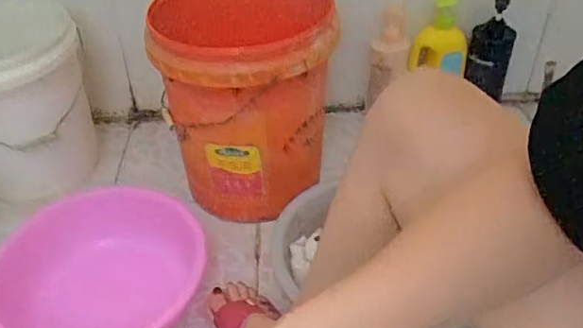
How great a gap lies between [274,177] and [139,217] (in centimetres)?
24.0

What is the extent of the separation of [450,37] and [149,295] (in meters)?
0.753

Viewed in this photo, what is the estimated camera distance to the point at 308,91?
0.869 meters

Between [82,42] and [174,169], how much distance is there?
320 millimetres

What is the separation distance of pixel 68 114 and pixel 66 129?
0.030 metres

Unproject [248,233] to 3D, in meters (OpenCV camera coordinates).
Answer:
(-0.079, 0.127, 1.002)

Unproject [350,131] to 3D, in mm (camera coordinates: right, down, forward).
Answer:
(114, -64, 1105)

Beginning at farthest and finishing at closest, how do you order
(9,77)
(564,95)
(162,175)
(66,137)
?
(162,175) > (66,137) > (9,77) > (564,95)

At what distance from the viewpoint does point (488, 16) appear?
112.1 centimetres

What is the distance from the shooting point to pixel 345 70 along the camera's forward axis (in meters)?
1.120

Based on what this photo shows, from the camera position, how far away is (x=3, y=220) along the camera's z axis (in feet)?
3.243

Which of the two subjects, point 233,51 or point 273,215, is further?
point 273,215

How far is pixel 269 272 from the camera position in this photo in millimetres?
904

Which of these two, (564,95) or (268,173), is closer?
(564,95)

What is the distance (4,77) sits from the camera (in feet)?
2.775

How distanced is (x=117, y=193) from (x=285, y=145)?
290mm

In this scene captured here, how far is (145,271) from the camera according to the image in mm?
887

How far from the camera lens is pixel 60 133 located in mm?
962

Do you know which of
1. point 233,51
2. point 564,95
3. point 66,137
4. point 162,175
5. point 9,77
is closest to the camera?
point 564,95

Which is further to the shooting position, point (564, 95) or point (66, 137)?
point (66, 137)

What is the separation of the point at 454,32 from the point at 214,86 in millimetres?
556

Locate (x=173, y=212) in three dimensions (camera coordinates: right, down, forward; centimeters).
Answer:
(-20.3, 8.2, 92.9)

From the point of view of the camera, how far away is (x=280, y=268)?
2.910ft
